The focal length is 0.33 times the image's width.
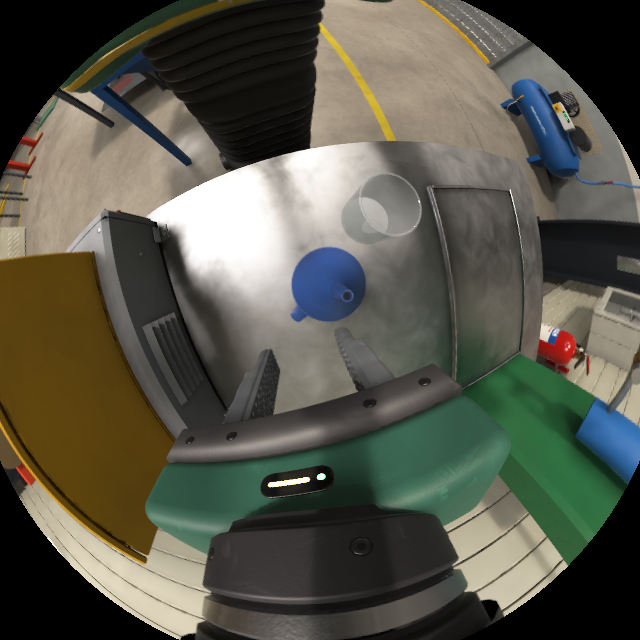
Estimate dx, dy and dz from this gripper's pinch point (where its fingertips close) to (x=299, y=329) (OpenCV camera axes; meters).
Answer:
(-0.021, -0.012, 0.151)

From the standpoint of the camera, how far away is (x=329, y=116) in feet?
2.935

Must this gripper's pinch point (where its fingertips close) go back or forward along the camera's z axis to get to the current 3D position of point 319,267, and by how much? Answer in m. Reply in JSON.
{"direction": "forward", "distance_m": 0.090}

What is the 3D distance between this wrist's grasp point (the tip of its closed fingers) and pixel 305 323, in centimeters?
15.1

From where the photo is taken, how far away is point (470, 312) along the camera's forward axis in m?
0.355

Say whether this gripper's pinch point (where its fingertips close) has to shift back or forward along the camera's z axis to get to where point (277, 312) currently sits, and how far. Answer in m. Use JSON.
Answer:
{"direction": "forward", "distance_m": 0.140}

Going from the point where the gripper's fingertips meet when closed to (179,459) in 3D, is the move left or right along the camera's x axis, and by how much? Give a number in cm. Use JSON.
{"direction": "left", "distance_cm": 3.9}

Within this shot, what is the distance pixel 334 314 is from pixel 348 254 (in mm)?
92

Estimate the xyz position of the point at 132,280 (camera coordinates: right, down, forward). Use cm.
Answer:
(-24.4, -5.1, 19.4)

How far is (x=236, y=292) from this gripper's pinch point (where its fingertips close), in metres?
0.186

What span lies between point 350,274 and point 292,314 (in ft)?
0.361

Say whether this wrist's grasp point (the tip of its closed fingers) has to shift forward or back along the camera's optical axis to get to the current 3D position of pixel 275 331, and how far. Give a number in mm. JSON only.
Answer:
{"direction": "forward", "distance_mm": 147}

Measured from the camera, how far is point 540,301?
389mm

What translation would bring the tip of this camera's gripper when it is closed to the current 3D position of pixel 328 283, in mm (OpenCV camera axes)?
(22, -72, 70)

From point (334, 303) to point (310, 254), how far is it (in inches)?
3.35

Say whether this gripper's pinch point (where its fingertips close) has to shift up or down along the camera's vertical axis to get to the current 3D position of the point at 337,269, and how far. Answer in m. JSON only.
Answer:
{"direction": "up", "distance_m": 0.092}

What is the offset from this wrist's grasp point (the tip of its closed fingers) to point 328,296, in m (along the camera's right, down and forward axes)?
(0.023, -0.056, 0.075)

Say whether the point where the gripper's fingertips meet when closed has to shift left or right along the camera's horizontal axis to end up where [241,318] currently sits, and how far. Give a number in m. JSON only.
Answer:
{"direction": "left", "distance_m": 0.113}

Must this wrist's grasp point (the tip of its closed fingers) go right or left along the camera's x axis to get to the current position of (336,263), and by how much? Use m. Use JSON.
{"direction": "right", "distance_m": 0.034}

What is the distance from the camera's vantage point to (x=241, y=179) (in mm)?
263
